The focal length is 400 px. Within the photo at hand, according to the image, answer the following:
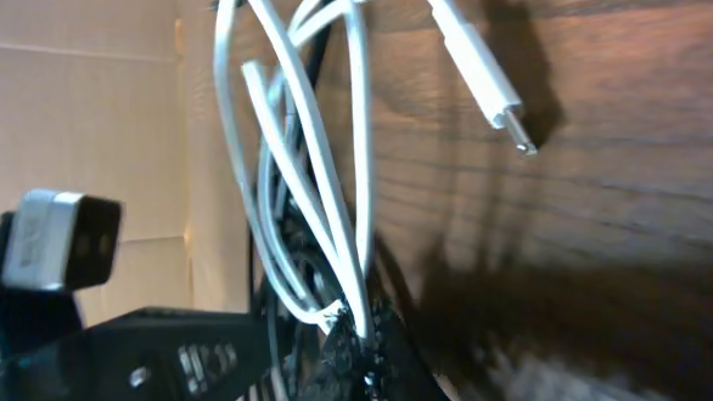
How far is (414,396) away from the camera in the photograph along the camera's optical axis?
62 millimetres

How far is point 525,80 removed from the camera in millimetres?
67

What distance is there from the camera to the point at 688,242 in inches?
1.86

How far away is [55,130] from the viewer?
0.748m

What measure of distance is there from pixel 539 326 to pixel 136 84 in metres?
0.907

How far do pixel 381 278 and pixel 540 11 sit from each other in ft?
0.254

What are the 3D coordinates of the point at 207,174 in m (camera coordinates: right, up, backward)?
(-0.194, 0.034, -0.515)

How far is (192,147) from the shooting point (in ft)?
2.282

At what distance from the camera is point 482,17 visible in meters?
0.075

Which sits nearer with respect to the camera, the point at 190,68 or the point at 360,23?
the point at 360,23

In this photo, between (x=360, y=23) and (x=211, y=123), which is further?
(x=211, y=123)

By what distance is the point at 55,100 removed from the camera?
740mm

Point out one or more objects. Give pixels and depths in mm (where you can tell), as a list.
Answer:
- white plug (494, 90): 66 mm
- white cable (337, 170)

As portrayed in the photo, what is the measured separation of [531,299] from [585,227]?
1.7cm

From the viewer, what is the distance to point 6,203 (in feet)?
2.411

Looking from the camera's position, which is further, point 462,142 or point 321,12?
point 321,12

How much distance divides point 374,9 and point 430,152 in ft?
0.160

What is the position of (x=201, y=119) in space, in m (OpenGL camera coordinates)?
(-0.217, 0.113, -0.553)
